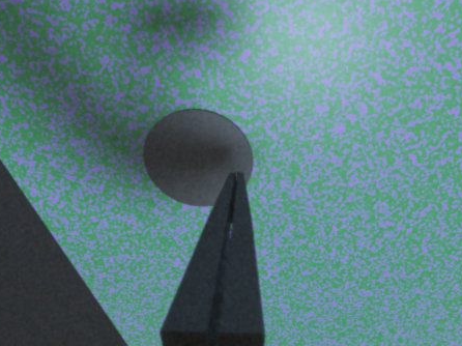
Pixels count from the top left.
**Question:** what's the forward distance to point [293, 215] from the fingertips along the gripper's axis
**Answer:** about 5.1 cm

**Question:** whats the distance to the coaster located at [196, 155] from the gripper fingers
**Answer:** about 6.0 cm

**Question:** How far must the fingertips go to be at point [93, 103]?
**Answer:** about 13.6 cm

